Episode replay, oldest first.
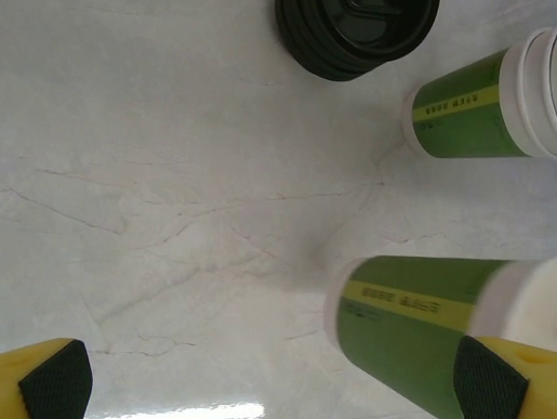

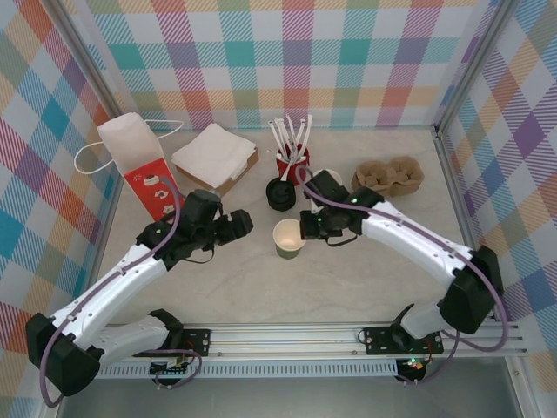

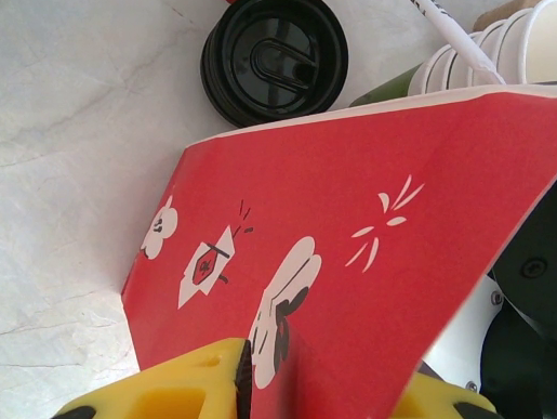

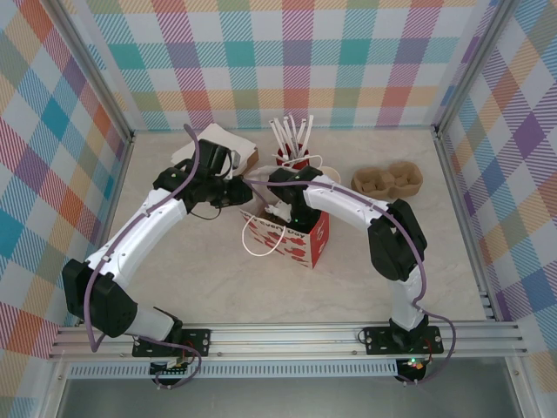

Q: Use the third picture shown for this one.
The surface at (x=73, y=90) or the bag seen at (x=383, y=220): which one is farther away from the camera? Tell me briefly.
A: The more distant is the surface at (x=73, y=90).
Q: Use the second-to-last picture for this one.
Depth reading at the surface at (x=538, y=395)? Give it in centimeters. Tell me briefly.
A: It's 16 cm away.
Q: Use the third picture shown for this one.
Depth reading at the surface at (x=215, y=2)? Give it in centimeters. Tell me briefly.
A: It's 31 cm away.
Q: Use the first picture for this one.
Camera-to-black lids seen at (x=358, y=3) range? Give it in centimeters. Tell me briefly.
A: Maybe 27 cm.
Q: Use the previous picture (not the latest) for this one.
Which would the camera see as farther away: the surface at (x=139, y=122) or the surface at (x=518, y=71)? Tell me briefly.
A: It would be the surface at (x=139, y=122).
